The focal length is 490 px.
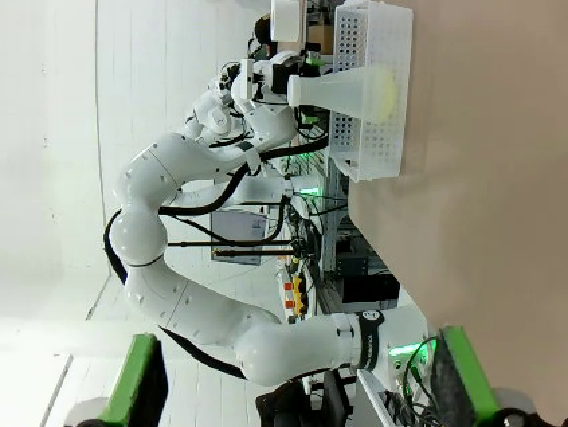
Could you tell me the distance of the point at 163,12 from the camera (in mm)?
4017

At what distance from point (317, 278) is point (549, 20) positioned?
189.4 cm

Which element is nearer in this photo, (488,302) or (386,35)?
(488,302)

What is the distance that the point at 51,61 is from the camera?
3.910 metres

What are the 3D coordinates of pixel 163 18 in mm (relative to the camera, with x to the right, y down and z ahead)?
(-1081, -1750, 4039)

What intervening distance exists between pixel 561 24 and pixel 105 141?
442.1cm

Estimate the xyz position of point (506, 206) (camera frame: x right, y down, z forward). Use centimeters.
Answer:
(23.2, -0.7, 47.1)

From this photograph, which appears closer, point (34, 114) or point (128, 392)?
point (128, 392)

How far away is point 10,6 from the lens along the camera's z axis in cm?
360.5

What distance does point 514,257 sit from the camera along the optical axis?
0.457 meters

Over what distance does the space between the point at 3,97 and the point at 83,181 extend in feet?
3.719

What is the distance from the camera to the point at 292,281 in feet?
7.781

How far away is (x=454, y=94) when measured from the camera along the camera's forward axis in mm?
574

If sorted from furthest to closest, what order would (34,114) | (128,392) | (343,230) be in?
(34,114), (343,230), (128,392)

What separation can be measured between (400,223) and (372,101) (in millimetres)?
202

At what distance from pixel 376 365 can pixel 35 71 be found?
162.94 inches

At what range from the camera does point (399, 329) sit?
0.947 m

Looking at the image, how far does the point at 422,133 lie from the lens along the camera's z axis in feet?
2.231

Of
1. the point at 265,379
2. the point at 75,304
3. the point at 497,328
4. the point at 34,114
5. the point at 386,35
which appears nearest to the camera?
the point at 497,328

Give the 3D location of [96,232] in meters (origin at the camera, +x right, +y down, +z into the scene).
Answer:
(-1.860, 0.194, 4.581)

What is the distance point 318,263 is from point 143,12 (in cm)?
304.3

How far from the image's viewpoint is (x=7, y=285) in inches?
172.87

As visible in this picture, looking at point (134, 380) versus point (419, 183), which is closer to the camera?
point (134, 380)
